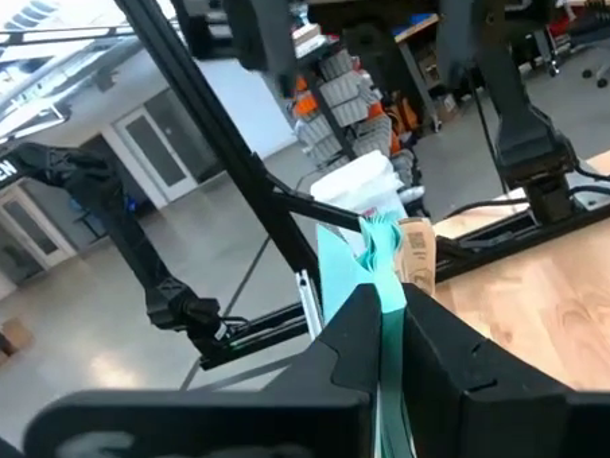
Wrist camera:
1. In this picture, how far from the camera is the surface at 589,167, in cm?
62.1 centimetres
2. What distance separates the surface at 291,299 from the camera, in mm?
2711 millimetres
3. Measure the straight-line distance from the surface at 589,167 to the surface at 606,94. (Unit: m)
2.829 metres
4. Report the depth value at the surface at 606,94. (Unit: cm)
278.1 centimetres
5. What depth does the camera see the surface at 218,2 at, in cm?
20.9 centimetres
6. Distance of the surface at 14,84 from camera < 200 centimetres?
no
